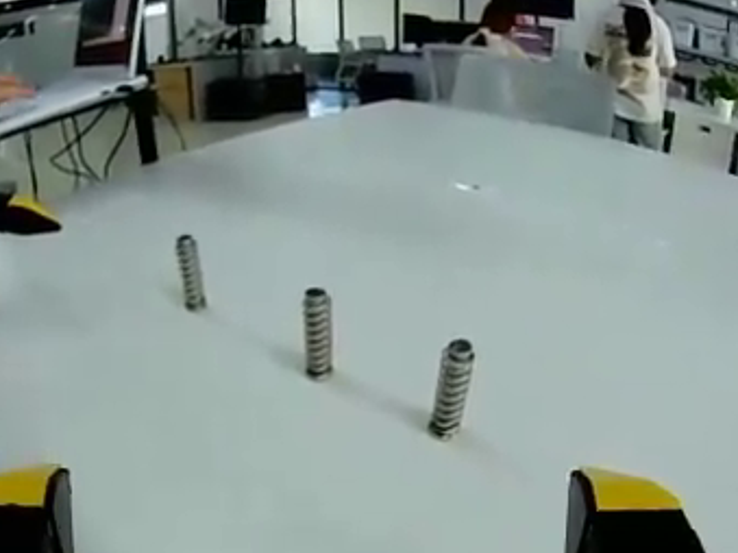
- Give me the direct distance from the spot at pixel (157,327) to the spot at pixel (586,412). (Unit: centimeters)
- 29.4cm
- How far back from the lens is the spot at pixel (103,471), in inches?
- 7.7in
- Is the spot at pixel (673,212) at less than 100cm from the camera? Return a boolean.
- true
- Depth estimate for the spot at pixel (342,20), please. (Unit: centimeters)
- 505.7cm
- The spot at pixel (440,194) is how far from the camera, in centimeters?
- 56.4cm
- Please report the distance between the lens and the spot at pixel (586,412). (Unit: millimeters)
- 247mm
